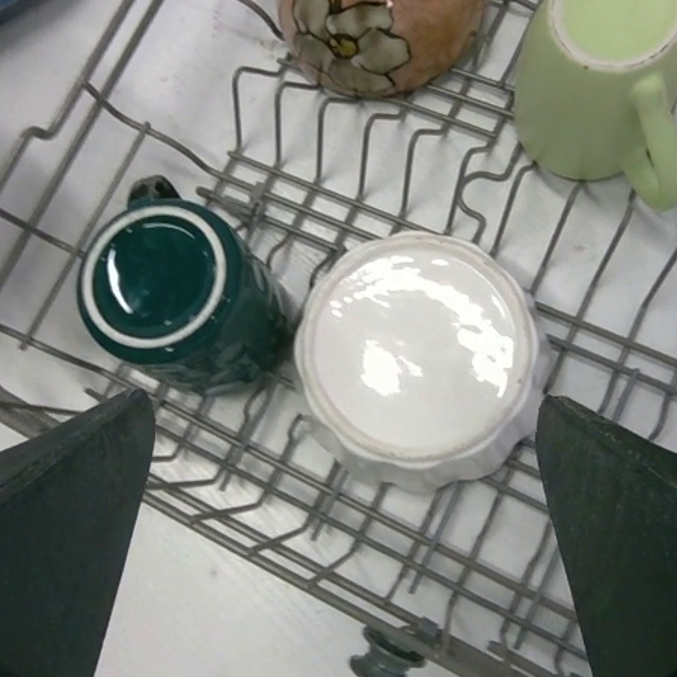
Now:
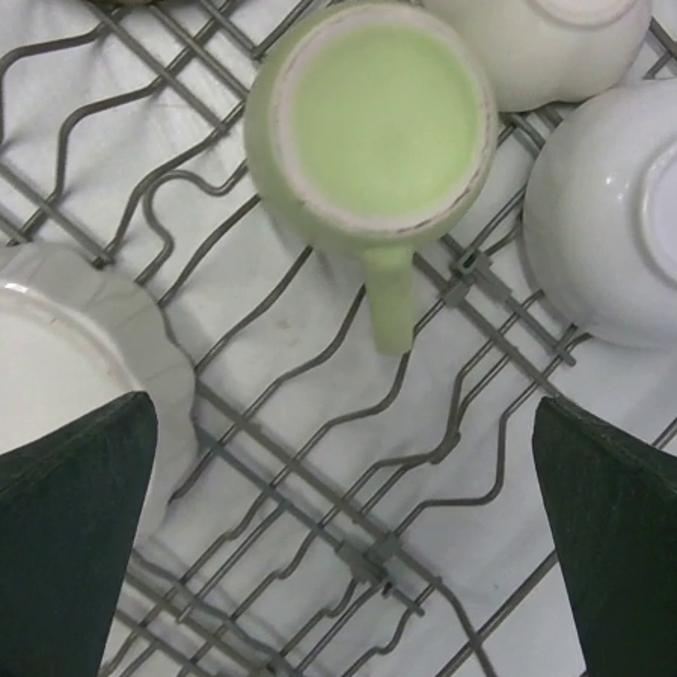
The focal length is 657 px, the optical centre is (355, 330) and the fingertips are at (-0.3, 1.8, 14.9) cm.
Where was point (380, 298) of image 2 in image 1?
[652, 128]
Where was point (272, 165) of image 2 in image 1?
[558, 54]
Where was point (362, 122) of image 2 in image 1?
[607, 11]
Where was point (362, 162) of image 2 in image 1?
[613, 32]
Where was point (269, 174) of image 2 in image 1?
[556, 62]
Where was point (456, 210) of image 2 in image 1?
out of view
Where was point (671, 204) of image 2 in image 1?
out of view
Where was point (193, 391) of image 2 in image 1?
[534, 308]
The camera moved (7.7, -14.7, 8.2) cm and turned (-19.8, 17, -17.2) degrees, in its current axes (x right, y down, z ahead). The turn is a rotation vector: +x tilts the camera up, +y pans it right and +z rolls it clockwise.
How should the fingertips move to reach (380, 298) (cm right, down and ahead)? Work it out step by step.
Same point in image 1: (652, 128)
Lens distortion: small
Corrected for the turn = (652, 128) rotated by (19.8, -17, 17.2) degrees = (549, -40)
Disparity in y = -40 − 298 = -338 px
Pixels from centre = -40 − 330 = -370 px
Depth = (focal length × move down − pixels from centre × move ahead) ÷ disparity = (657 × (-14.7) − (-370) × 8.2) ÷ (-338) = (-9657.9 − (-3034)) ÷ (-338) = -6623.9 ÷ (-338) = 19.6 cm
Right of the camera = (x − centre x) × depth ÷ focal length = (380 − 355) × 19.6 ÷ 657 = 0.7 cm
Down from the camera = (y − centre y) × depth ÷ focal length = (298 − 330) × 19.6 ÷ 657 = -1.0 cm
From the fingertips = (right, down, depth) − fingertips = (0.7, -1.0, 19.6) − (-0.3, 1.8, 14.9) = (1.0, -2.8, 4.7) cm
Would closing now pinch that exact spot? no
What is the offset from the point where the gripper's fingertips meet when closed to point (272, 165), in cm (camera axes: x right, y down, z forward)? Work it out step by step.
Same point in image 1: (558, 54)
Lens distortion: small
Corrected for the turn = (558, 54) rotated by (19.8, -17, 17.2) degrees = (498, -174)
Disparity in y = -174 − 165 = -339 px
Pixels from centre = -174 − 330 = -504 px
Depth = (focal length × move down − pixels from centre × move ahead) ÷ disparity = (657 × (-14.7) − (-504) × 8.2) ÷ (-339) = (-9657.9 − (-4132.8)) ÷ (-339) = -5525.1 ÷ (-339) = 16.3 cm
Right of the camera = (x − centre x) × depth ÷ focal length = (272 − 355) × 16.3 ÷ 657 = -2.1 cm
Down from the camera = (y − centre y) × depth ÷ focal length = (165 − 330) × 16.3 ÷ 657 = -4.1 cm
From the fingertips = (right, down, depth) − fingertips = (-2.1, -4.1, 16.3) − (-0.3, 1.8, 14.9) = (-1.8, -5.9, 1.4) cm
Would closing now pinch that exact spot? no
